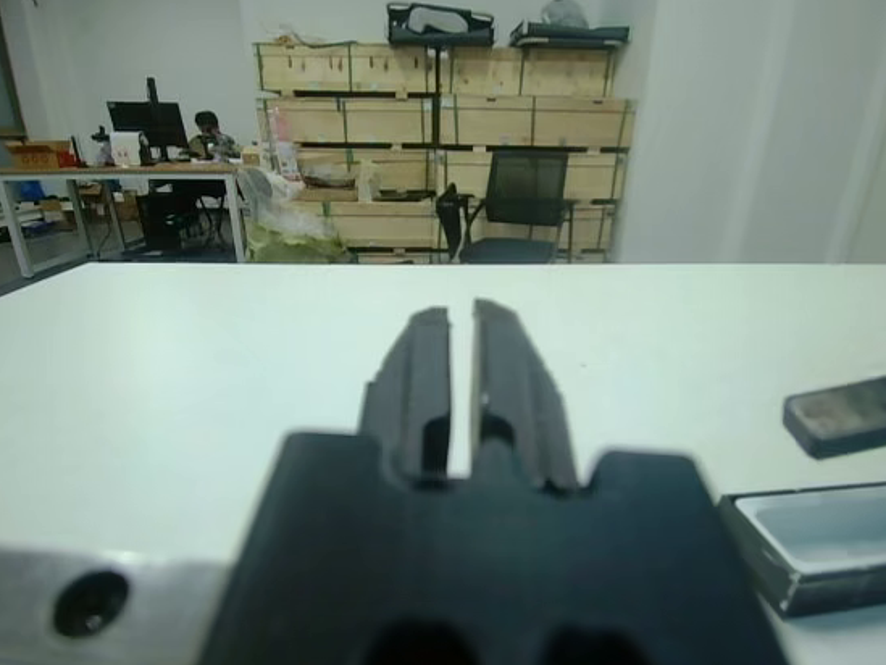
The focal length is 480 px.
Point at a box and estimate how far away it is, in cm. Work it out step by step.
Location: (31, 154)
Opposite edges: (12, 155), (73, 155)
Size in pixels = 73 − 12 = 61 px
Actual size ≈ 35.3 cm
Distance = focal length × actual size / size in pixels = 480 × 35.3 / 61 = 277.8 cm
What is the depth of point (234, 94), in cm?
349.1
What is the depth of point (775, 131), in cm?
219.1
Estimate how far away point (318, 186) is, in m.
2.557
